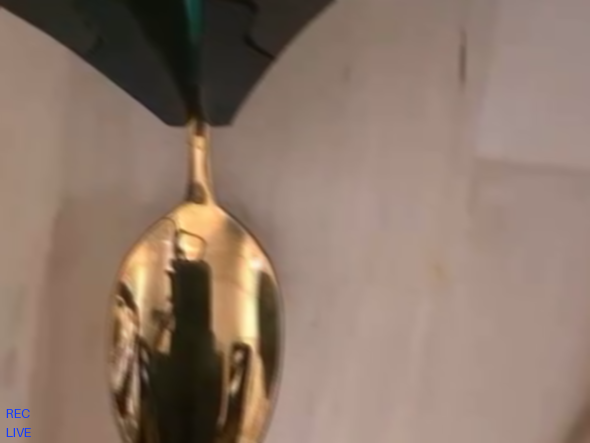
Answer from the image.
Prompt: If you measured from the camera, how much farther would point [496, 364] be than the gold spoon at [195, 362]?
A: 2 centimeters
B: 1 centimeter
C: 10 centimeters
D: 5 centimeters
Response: A

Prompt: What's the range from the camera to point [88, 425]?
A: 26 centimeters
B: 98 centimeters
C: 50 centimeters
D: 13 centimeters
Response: D

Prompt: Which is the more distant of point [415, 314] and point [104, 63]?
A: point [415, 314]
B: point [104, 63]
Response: A

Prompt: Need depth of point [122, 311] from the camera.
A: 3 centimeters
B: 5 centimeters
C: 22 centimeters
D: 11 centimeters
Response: D

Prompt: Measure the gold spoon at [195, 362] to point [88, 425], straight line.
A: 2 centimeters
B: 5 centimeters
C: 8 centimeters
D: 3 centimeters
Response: B

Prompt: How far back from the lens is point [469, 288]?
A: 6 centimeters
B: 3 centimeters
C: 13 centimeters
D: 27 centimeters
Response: C

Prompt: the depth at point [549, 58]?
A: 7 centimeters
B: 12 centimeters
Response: B

